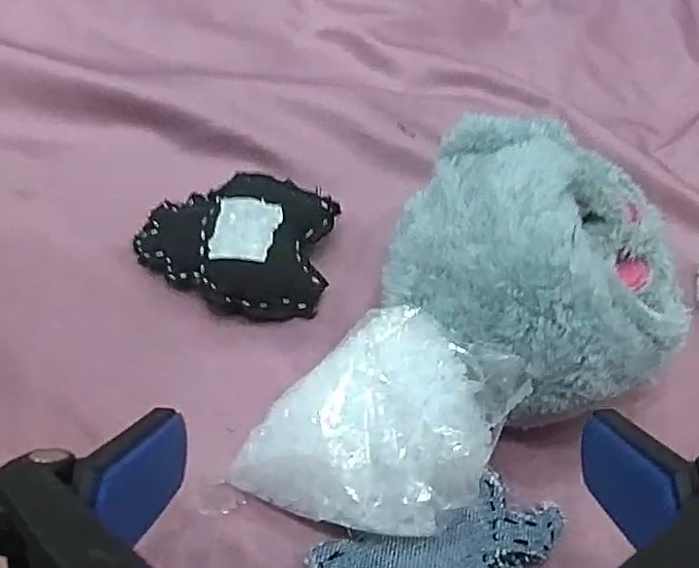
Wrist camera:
Is distance camera to the grey plush toy at column 521, row 249 smaller than 37 centimetres?
Answer:
yes
Could you check which is nearer to the camera, point column 292, row 19 or the black stitched cushion at column 238, row 254?
Answer:
black stitched cushion at column 238, row 254
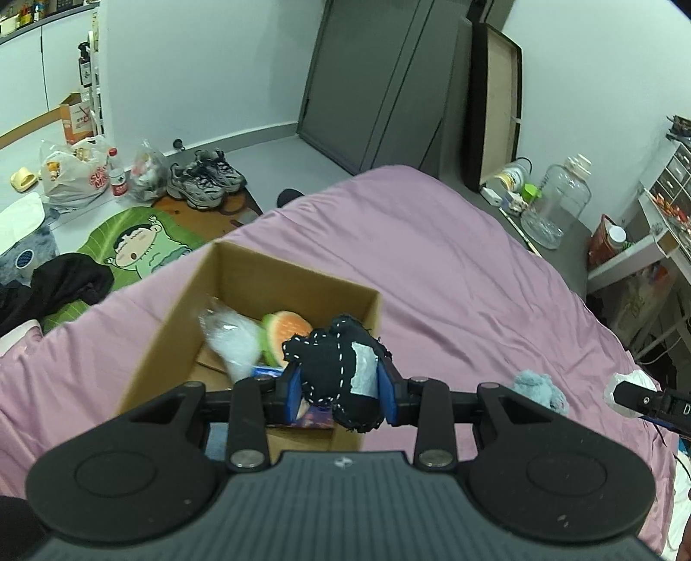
Is distance camera to point column 522, row 348 smaller than 90 centimetres?
Answer:
yes
Could you check which is nearer to the camera, the black stitched soft toy at column 337, row 367 or the open cardboard box at column 182, row 311?
Answer:
black stitched soft toy
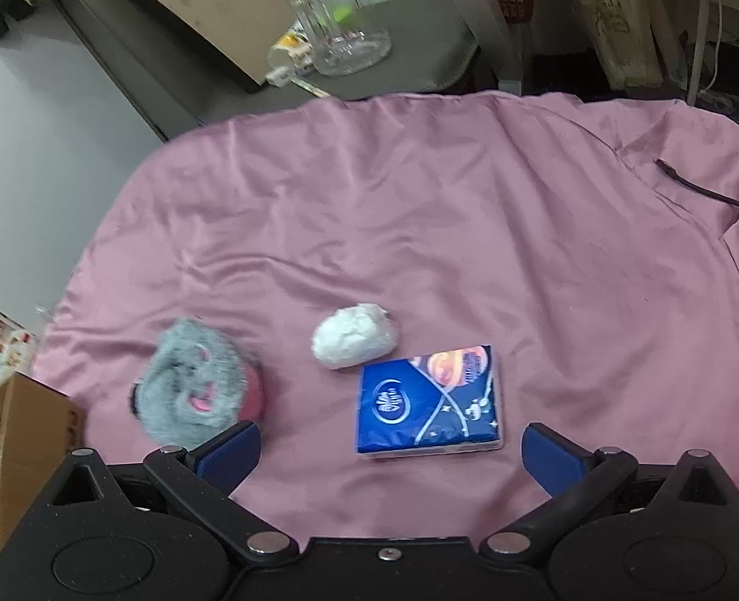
Is distance camera to the grey plush at column 197, row 378 smaller than 40 centimetres?
Answer:
yes
Could you check which is nearer to the camera, the tissue pack at column 430, row 398 or point column 353, row 259?
Answer:
tissue pack at column 430, row 398
